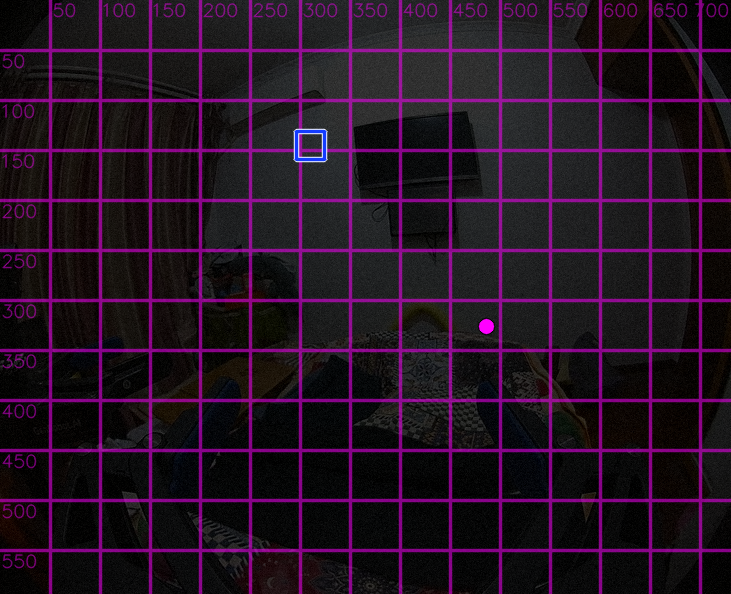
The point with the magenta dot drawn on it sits 1.65 m from the camera.
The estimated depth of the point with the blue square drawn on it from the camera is 1.78 m.
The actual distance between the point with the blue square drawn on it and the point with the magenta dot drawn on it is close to 1.72 m.
